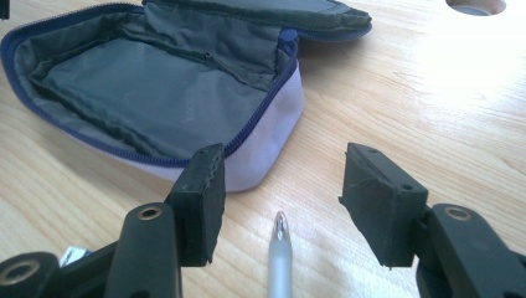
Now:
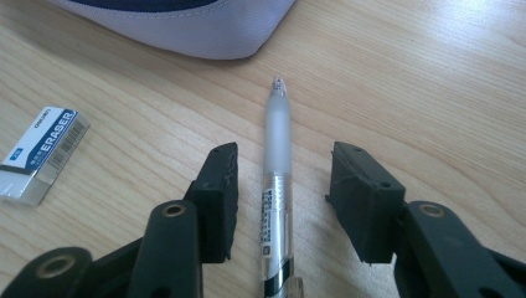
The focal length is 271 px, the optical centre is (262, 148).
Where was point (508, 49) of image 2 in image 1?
[501, 174]
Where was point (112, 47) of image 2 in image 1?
[130, 169]
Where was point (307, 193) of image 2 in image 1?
out of view
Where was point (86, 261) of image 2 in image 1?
on the gripper
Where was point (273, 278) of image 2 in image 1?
out of view
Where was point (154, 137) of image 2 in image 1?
hidden
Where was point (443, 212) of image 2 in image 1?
on the gripper
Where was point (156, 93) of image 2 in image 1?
hidden
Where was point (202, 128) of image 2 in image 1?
[210, 266]
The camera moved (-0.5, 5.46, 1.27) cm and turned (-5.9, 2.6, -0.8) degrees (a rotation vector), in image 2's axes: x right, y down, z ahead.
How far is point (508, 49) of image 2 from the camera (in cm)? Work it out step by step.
Same point in image 1: (501, 174)
Lens distortion: small
Without the rotation = (501, 174) rotated by (5.9, -2.6, 0.8) degrees = (479, 149)
Shift in y = 149 − 49 = 100 px
Pixels from centre = 149 − 148 = 1 px
Depth = (focal length × move down − pixels from centre × move ahead) / shift = (271 × 5.46 − 1 × 1.27) / 100 = (1479.66 − 1.27) / 100 = 1478.39 / 100 = 14.8 cm
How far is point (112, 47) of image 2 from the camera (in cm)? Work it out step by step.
Same point in image 1: (130, 169)
Lens distortion: small
Without the rotation = (130, 169) rotated by (5.9, -2.6, 0.8) degrees = (115, 139)
Shift in y = 139 − 47 = 92 px
Pixels from centre = 139 − 148 = -9 px
Depth = (focal length × move down − pixels from centre × move ahead) / shift = (271 × 5.46 − (-9) × 1.27) / 92 = (1479.66 − (-11.43)) / 92 = 1491.09 / 92 = 16.2 cm
